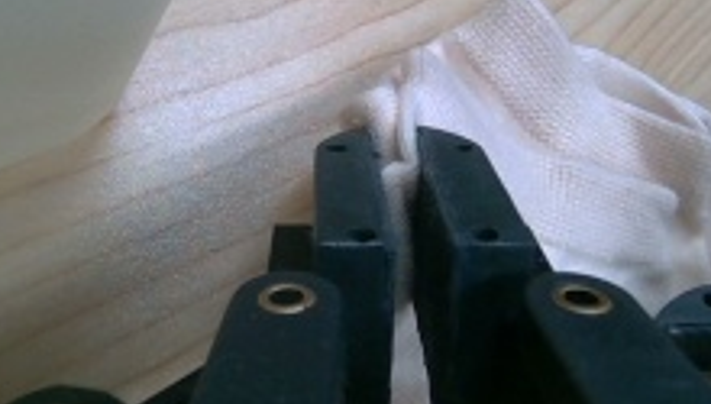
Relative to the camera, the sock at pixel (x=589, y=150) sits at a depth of 14.2 cm.
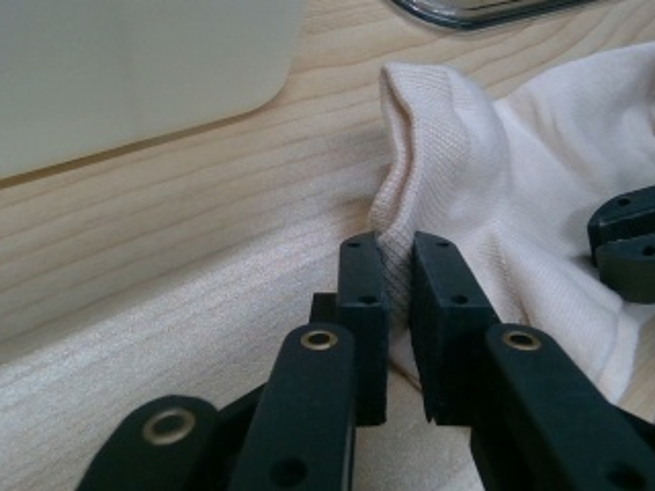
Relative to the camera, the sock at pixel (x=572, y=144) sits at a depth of 14.2 cm.
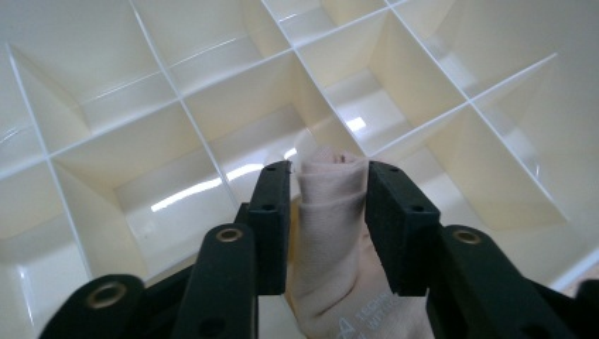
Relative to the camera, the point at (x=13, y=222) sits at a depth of 14.7 cm.
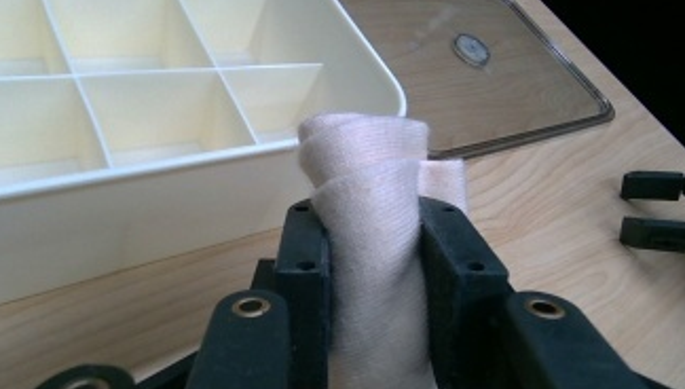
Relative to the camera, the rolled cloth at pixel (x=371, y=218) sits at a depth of 8.8 cm.
